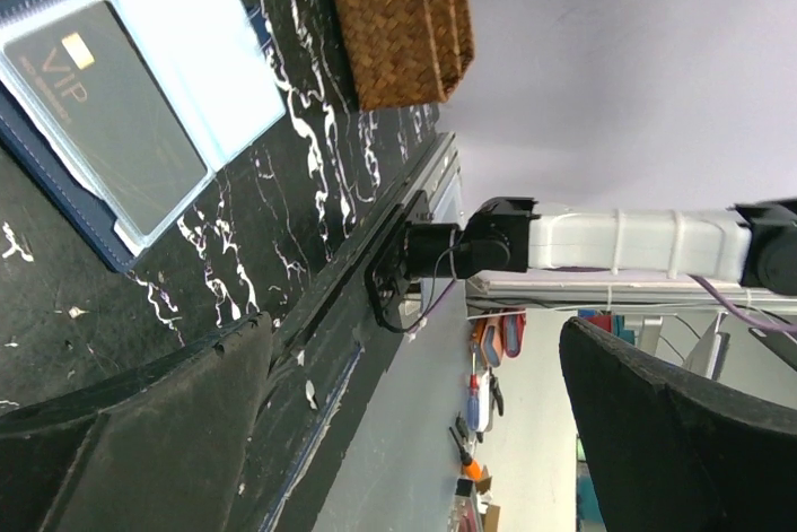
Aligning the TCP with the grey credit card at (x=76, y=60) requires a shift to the left.
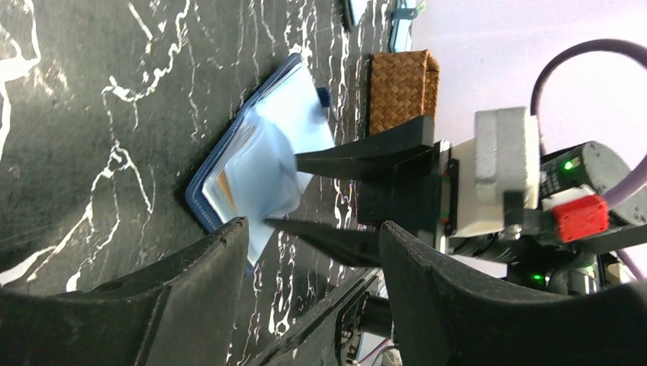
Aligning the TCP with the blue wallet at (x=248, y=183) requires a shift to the left.
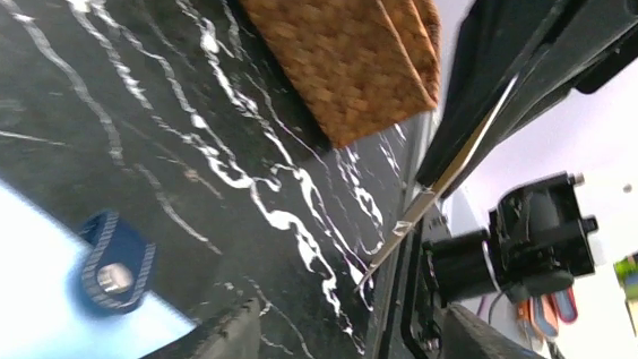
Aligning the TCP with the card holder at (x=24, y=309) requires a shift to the left.
